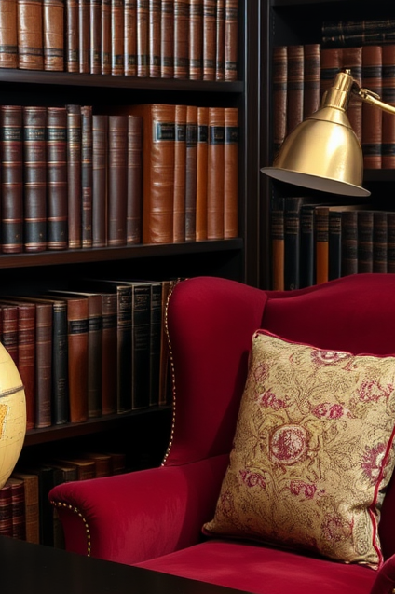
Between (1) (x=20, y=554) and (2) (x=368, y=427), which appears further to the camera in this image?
(2) (x=368, y=427)

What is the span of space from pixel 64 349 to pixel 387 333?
865 mm

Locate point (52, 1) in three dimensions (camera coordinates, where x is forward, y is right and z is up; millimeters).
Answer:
(3434, -372, 758)

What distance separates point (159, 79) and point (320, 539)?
1376 millimetres

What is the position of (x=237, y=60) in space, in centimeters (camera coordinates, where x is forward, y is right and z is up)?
(394, 12, 69)

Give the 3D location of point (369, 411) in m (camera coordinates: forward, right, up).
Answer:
(3.00, 0.38, -0.25)

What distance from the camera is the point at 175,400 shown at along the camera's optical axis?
3.40m

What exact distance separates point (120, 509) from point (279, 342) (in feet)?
1.86

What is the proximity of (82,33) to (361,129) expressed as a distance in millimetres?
858

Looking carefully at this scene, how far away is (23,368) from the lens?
345cm

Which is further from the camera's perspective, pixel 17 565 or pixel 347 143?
pixel 347 143

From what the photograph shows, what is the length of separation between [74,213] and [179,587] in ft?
5.21

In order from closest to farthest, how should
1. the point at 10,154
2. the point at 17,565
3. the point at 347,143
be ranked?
the point at 17,565
the point at 347,143
the point at 10,154

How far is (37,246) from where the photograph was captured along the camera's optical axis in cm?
345

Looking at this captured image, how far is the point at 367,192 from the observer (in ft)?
9.46

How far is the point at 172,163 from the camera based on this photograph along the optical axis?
12.4ft

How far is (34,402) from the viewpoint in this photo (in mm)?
3484

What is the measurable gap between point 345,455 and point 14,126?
1.18 meters

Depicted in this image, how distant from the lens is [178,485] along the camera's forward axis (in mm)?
3206

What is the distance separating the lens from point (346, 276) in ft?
11.6

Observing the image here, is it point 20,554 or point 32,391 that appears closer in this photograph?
point 20,554

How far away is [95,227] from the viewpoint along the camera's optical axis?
3607 millimetres

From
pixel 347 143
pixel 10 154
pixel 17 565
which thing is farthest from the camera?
pixel 10 154
